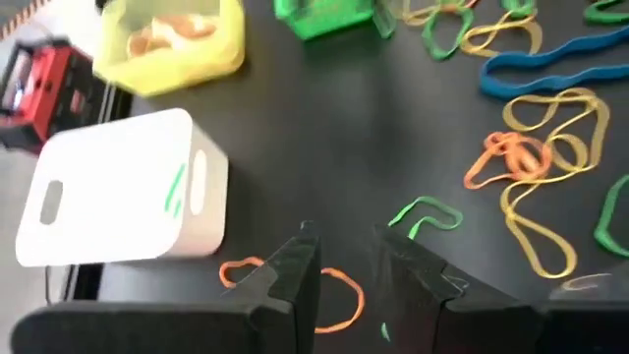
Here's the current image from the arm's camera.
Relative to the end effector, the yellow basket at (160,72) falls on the left.
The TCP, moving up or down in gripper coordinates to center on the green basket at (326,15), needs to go 10.9 cm up.
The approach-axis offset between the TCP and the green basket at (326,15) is 31.0 cm.
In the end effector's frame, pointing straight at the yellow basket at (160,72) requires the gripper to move up.
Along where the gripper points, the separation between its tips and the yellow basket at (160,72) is 32.8 cm.
